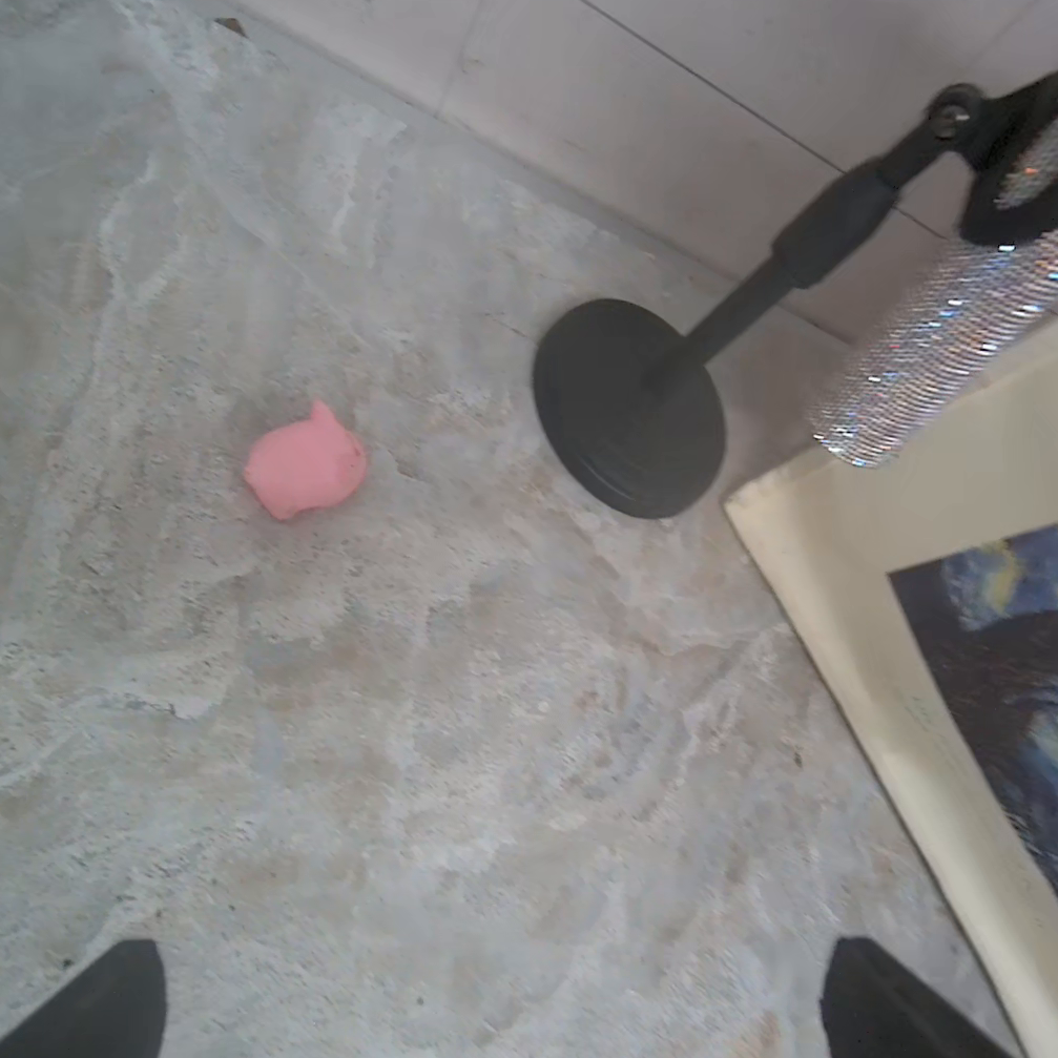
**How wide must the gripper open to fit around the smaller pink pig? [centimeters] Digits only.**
4.1

